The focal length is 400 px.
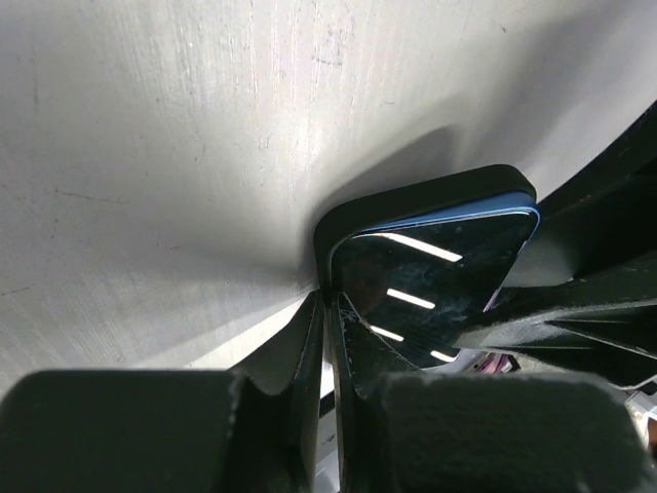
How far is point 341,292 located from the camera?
0.136 meters

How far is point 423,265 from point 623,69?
0.173 meters

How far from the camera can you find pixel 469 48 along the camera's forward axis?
114mm

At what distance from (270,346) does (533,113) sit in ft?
0.500

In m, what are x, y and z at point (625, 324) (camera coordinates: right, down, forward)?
(0.111, 0.027, 0.151)

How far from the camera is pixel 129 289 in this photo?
9.3 cm

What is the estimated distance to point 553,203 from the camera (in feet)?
0.523

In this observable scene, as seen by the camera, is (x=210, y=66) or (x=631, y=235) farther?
(x=631, y=235)

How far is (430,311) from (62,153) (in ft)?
0.438

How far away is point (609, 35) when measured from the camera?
0.169m

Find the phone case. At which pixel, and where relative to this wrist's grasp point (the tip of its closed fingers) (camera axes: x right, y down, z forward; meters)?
[431, 197], offset (0.032, -0.034, -0.027)

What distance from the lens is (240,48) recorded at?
72 millimetres

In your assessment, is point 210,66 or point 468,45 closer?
point 210,66

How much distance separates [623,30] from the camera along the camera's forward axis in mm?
175

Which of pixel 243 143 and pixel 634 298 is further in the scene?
pixel 634 298

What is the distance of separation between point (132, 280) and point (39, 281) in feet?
0.061

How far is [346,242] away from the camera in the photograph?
0.386 feet

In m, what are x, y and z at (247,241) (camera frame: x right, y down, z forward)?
(-0.022, -0.003, 0.109)
